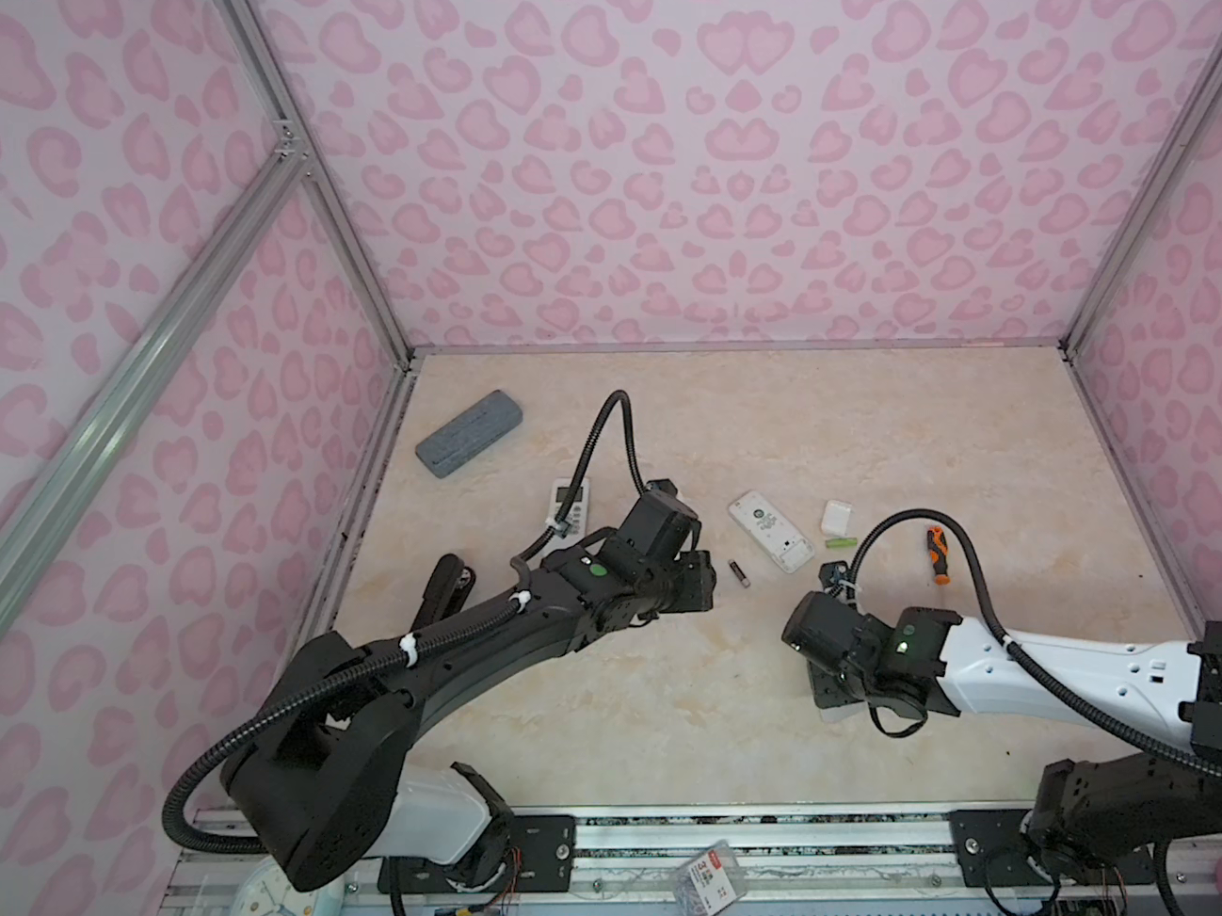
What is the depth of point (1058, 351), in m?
1.246
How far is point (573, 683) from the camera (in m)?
0.866
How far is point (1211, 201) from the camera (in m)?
0.954
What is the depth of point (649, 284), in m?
1.164
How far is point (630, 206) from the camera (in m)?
1.056
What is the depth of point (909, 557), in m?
0.981
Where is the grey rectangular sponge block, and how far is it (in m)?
(469, 433), 1.074 m
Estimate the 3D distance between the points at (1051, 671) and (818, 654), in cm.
21.0
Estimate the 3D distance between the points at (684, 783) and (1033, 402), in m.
0.798
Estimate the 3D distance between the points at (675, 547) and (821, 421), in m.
0.506
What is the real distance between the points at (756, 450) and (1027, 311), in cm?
55.6
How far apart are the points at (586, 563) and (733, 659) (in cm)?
34.2
